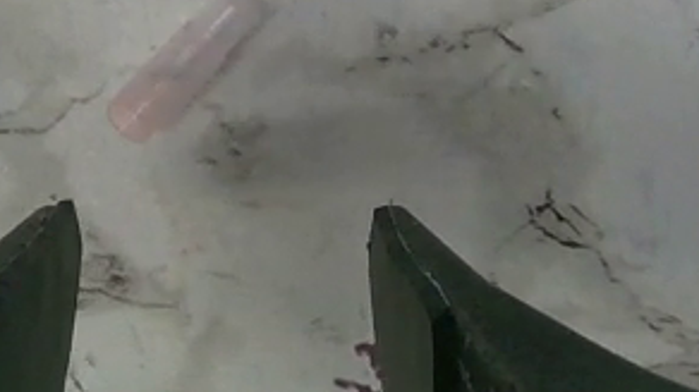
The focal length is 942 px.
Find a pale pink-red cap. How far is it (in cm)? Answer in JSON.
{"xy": [190, 63], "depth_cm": 17.3}
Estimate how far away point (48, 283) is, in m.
0.127
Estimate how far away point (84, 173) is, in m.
0.187
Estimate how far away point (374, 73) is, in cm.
16.5
